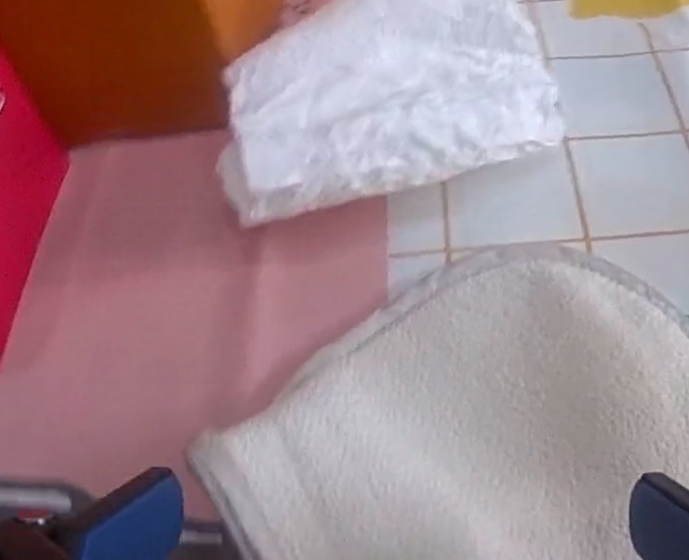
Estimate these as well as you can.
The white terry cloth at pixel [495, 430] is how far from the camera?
8.1 inches.
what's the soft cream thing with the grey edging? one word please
cloth
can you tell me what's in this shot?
a cream fuzzy cloth and a folded, crinkly white item lie on a surface that's part pink and part white grid with orange-brown lines, with blue gripper tips at the bottom edge.
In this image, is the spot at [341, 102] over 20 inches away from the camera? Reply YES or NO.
NO.
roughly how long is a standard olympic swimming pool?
50 metres
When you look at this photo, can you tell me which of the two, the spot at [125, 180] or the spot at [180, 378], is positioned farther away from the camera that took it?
The spot at [125, 180].
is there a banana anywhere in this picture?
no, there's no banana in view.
